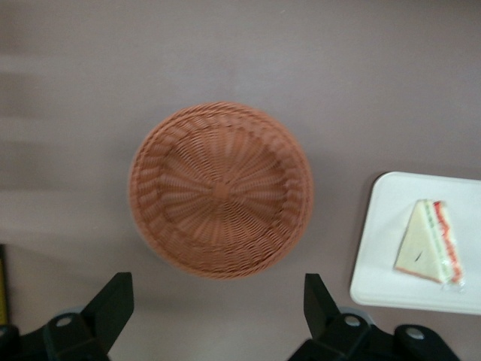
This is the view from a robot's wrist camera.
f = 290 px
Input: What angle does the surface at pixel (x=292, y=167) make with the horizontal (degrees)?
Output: 61 degrees
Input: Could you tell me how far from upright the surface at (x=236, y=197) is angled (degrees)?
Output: 89 degrees
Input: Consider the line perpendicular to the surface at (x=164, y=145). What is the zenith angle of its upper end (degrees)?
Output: 57 degrees
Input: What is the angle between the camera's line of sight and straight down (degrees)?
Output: 13 degrees
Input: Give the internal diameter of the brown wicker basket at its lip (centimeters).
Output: 27.4 cm
